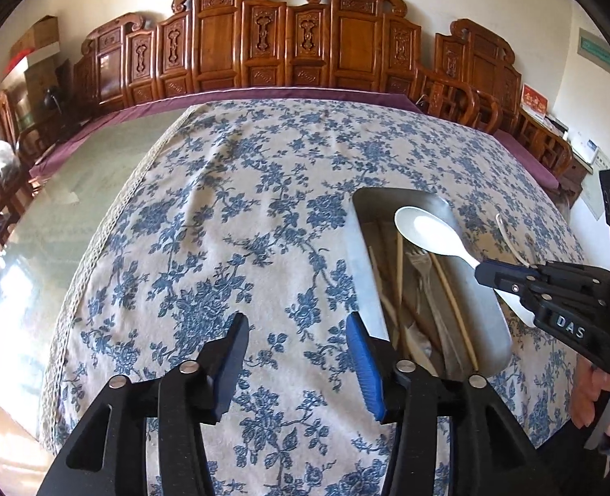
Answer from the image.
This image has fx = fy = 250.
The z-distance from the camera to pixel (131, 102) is 1025 millimetres.
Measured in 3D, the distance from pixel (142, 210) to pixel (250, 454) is 322 millimetres.
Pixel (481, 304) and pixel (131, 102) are 1709 millimetres apart.
